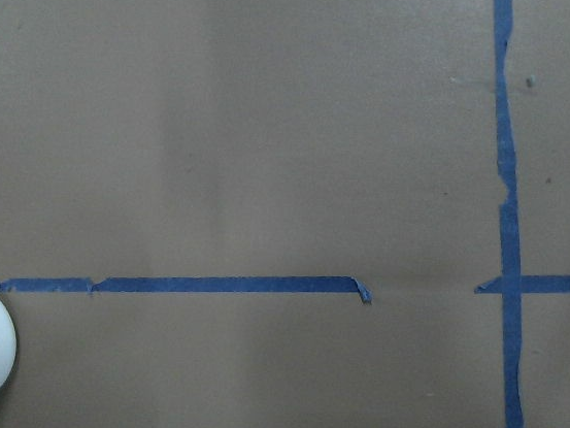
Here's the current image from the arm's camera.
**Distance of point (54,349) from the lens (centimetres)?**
The depth is 34 centimetres.

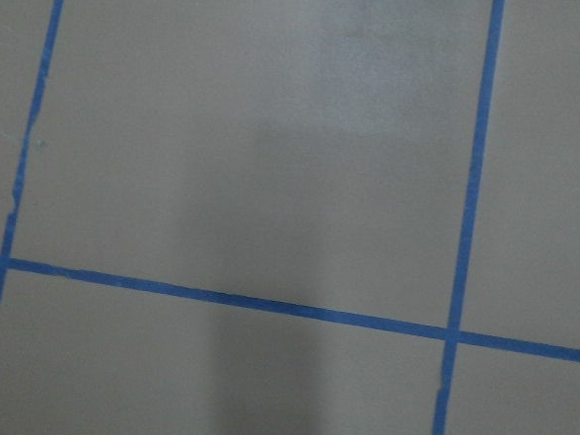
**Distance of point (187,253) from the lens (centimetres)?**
The depth is 40 centimetres.

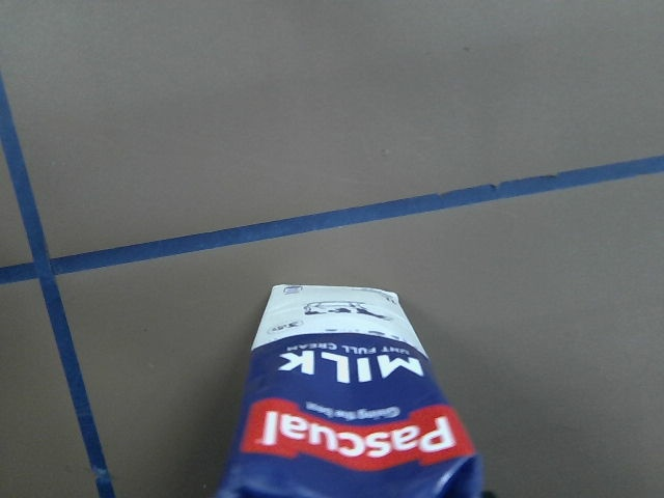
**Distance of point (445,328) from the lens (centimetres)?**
The depth is 29 centimetres.

